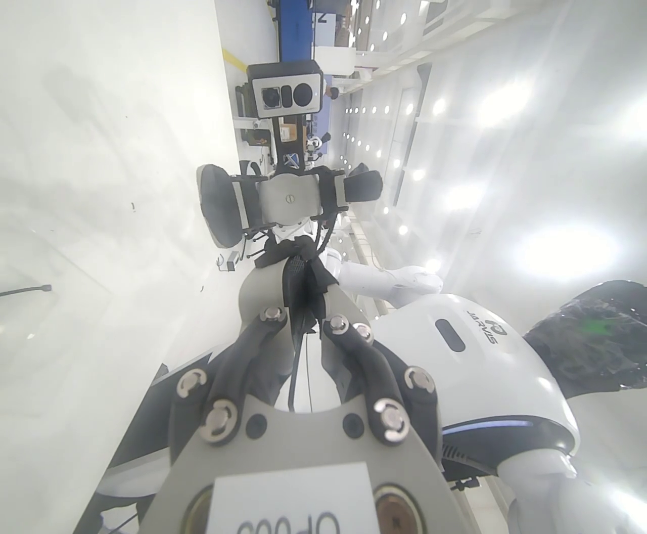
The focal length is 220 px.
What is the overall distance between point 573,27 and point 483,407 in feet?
17.020

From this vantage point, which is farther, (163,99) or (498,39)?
(498,39)

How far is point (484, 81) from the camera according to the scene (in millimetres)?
3880

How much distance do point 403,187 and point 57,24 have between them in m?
6.473

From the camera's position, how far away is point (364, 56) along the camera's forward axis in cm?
524.3

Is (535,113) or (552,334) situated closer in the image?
(552,334)

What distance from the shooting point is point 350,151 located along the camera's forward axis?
632.2cm

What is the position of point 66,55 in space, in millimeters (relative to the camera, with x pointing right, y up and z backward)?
(-218, 187, -201)

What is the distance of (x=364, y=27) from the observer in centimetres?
495.9

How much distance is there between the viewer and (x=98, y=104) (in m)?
0.231

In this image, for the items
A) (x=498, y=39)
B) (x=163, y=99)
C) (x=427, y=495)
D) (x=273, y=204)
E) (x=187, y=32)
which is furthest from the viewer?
(x=498, y=39)

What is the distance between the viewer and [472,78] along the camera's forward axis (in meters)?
4.088

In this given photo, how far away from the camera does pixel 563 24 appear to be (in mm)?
2974

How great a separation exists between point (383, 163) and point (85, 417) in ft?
23.282

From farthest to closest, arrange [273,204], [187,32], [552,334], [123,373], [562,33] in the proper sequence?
1. [562,33]
2. [552,334]
3. [187,32]
4. [123,373]
5. [273,204]

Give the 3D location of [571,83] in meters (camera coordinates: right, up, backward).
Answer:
(3.410, 2.379, -2.945)

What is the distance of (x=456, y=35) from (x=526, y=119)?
2.039 metres

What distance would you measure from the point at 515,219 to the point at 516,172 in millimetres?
743

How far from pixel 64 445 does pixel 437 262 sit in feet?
18.572

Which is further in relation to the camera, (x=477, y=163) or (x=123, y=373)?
(x=477, y=163)

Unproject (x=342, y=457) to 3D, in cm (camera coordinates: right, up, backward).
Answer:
(0.7, -4.2, -4.9)

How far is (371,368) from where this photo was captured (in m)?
0.070

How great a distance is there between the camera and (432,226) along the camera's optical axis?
5.059 metres
